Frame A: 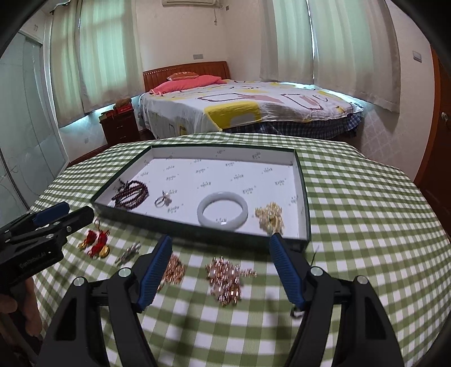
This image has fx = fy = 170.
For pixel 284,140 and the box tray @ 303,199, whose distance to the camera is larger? pixel 284,140
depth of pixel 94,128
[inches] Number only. 73.0
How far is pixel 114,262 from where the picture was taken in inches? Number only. 7.3
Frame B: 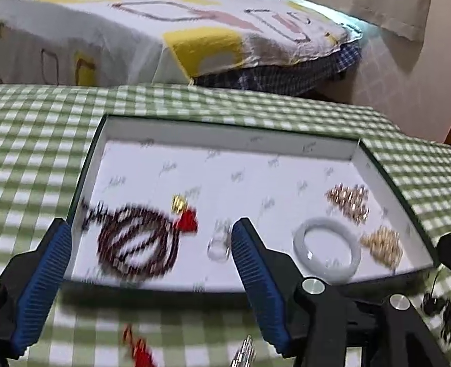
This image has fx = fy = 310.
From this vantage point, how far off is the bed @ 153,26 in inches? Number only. 20.9
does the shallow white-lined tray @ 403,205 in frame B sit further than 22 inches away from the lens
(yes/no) No.
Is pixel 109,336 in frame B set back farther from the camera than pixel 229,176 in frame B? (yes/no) No.
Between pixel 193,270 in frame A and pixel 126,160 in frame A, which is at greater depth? pixel 126,160 in frame A
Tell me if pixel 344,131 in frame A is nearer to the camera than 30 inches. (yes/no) No.
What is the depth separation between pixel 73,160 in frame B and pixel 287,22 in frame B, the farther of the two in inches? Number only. 30.4
